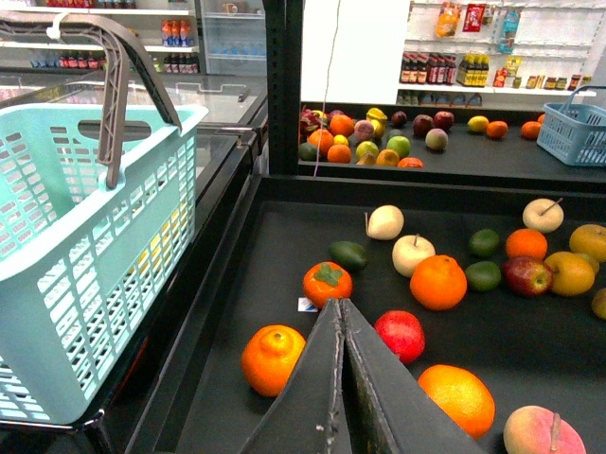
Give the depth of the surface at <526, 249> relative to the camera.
77.2 centimetres, roughly.
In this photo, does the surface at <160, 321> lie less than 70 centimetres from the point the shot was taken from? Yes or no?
yes
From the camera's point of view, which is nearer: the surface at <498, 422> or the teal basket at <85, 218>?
It looks like the teal basket at <85, 218> is nearer.
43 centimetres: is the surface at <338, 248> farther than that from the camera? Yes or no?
yes
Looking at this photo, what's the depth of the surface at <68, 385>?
28.9 centimetres or so.
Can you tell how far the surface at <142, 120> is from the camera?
It's about 51.7 centimetres away.
